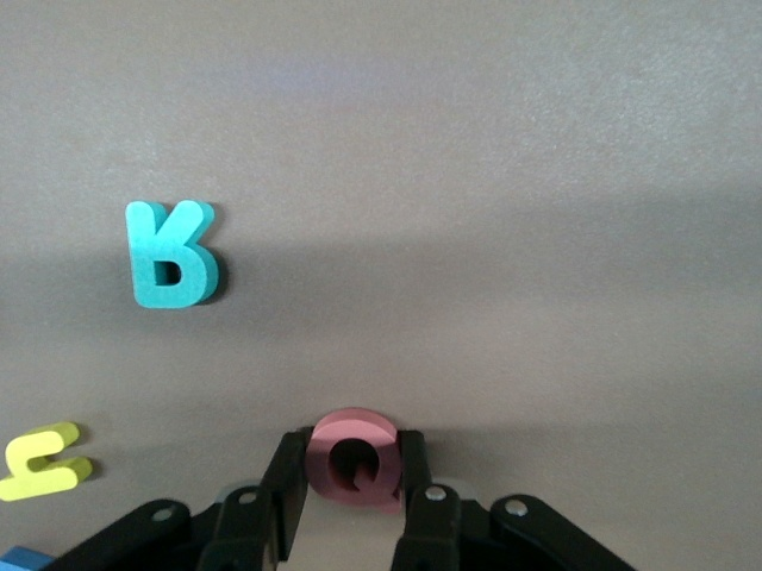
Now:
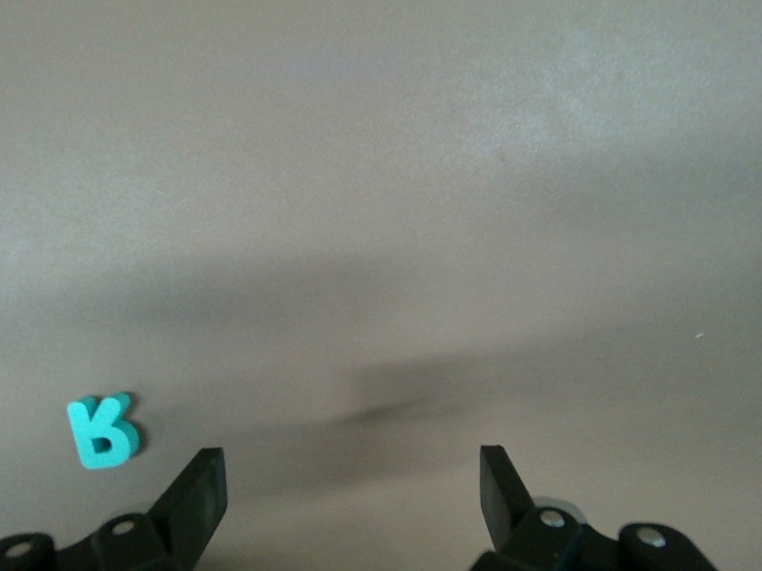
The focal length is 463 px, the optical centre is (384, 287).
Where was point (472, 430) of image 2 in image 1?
[725, 327]
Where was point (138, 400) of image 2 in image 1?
[224, 218]
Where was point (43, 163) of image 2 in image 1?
out of view
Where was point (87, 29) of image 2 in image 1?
out of view
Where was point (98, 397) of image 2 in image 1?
[170, 204]
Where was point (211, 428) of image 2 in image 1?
[325, 274]
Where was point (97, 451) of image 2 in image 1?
[158, 281]
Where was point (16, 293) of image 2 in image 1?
[75, 30]
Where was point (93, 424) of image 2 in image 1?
[160, 238]
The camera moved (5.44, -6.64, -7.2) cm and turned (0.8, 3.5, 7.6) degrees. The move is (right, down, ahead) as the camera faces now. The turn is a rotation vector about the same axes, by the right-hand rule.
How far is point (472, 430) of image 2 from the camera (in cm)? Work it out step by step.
Match in image 1: (725, 327)
Lens distortion: small
Without the rotation = (725, 327) rotated by (-0.8, -3.5, -7.6) degrees = (686, 290)
Shift in x = 686 − 472 = 214 px
Pixels from centre = 686 − 384 = 302 px
Depth = (focal length × move right − pixels from centre × move ahead) / shift = (463 × 5.44 − 302 × (-7.2)) / 214 = (2518.72 − (-2174.4)) / 214 = 4693.12 / 214 = 21.9 cm
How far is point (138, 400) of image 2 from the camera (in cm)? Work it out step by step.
Match in image 1: (224, 218)
Lens distortion: small
Without the rotation = (224, 218) rotated by (-0.8, -3.5, -7.6) degrees = (184, 247)
Shift in y = 247 − 400 = -153 px
Pixels from centre = 247 − 287 = -40 px
Depth = (focal length × move down − pixels from centre × move ahead) / shift = (463 × (-6.64) − (-40) × (-7.2)) / (-153) = (-3074.32 − 288) / (-153) = -3362.32 / (-153) = 22.0 cm
